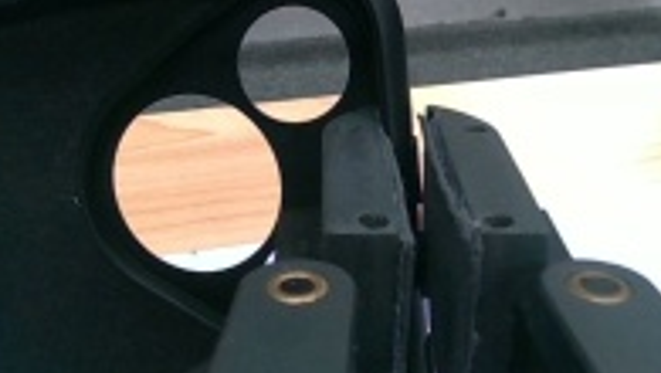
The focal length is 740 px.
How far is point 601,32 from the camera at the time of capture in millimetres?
1513

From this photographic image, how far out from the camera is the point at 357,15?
120mm

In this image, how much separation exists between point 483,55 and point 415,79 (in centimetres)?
16.4

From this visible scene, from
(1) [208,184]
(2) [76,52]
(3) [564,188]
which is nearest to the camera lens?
(2) [76,52]

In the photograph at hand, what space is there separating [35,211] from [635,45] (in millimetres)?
1542

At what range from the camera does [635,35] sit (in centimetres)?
151.4

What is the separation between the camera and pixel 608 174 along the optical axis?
0.328 m

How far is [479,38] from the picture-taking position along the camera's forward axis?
4.822 feet

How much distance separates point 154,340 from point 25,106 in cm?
5.3

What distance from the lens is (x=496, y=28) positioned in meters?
1.497

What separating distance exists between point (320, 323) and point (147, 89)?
0.082 meters

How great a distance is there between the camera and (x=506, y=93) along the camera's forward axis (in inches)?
14.20

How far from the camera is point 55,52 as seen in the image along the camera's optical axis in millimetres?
132

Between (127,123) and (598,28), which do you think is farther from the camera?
(598,28)

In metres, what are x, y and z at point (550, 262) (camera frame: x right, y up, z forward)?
(0.024, -0.008, 0.080)

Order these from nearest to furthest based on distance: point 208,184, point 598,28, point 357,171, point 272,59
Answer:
1. point 357,171
2. point 208,184
3. point 272,59
4. point 598,28

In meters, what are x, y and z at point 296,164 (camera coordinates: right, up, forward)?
(-0.006, 0.004, 0.132)

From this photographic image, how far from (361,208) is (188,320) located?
78mm

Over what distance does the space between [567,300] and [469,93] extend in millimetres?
298

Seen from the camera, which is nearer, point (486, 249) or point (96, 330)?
point (486, 249)

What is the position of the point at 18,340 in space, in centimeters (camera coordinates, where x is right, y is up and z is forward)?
(-6.1, -3.0, 14.5)

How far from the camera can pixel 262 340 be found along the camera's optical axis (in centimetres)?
6.6

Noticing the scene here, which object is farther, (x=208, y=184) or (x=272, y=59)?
(x=272, y=59)
